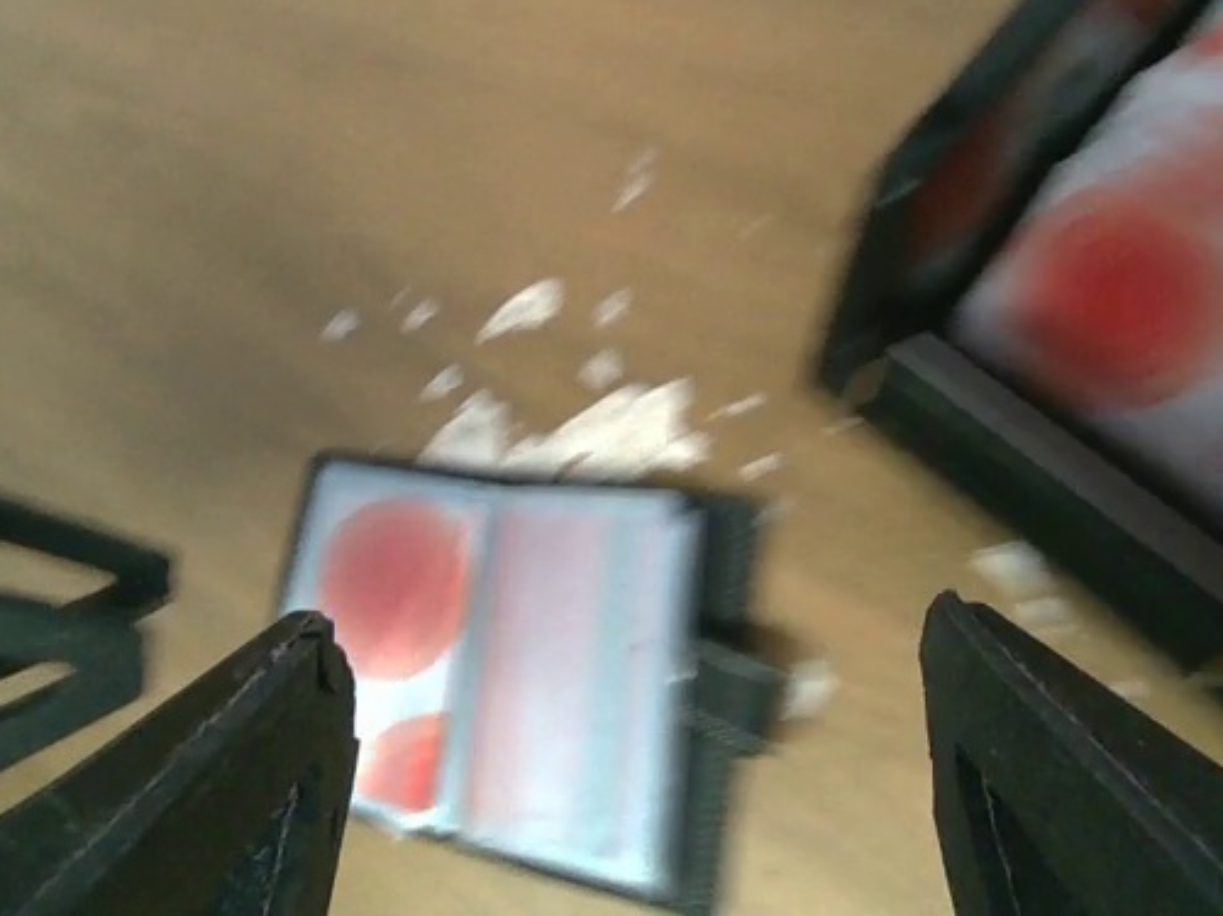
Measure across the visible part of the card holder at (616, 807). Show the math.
Real size ~ 10.1 cm
Edges: (479, 854), (569, 481)
Apparent size = sqrt((569 - 479)**2 + (854 - 481)**2) = 384 px
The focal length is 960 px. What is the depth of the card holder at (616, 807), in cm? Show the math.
Distance from the camera = focal length * real size / apparent size = 960 * 10.1 / 384 = 25.2 cm
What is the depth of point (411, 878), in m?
0.27
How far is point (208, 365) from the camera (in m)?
0.35
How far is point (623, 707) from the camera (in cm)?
24.3
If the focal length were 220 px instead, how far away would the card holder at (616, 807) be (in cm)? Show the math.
Distance from the camera = focal length * real size / apparent size = 220 * 10.1 / 384 = 5.8 cm
